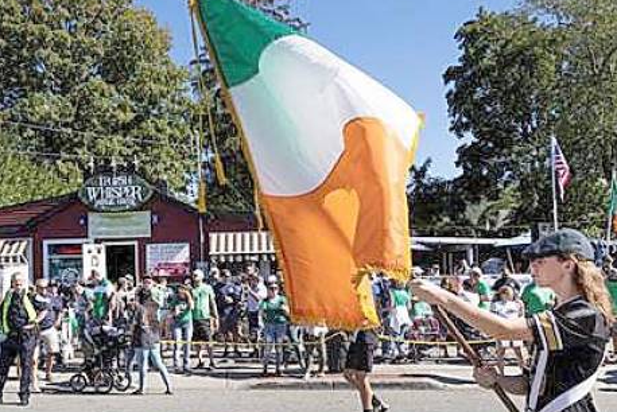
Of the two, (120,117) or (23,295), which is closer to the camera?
(23,295)

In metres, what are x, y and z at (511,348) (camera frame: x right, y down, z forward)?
(3.32, 2.33, 17.30)

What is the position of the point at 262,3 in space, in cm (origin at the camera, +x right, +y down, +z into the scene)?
(-242, -1057, 5398)

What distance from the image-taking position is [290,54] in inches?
260

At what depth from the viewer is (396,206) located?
570 cm

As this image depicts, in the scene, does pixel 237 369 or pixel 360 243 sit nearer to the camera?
pixel 360 243

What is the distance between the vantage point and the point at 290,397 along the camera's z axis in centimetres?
1490

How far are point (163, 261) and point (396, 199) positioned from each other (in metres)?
25.2

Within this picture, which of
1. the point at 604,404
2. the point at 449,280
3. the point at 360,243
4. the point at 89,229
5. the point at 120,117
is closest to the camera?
the point at 360,243

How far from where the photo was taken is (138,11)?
52.2m

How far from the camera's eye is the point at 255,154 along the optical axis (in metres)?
6.40

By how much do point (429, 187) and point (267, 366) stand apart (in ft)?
105

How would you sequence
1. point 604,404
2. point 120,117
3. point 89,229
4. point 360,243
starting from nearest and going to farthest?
point 360,243, point 604,404, point 89,229, point 120,117

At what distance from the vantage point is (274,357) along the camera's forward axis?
1926 cm

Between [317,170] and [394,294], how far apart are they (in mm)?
13105

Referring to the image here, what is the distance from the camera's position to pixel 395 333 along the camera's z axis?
18840 mm

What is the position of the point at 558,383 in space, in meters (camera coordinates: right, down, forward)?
(1.02, 0.72, 4.31)

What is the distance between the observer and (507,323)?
14.1ft

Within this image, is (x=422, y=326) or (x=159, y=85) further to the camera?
(x=159, y=85)

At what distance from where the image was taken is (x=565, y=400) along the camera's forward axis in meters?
4.28

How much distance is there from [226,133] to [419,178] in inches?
366

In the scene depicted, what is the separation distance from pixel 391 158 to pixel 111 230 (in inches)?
1007

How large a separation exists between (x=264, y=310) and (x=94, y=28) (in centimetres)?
3627
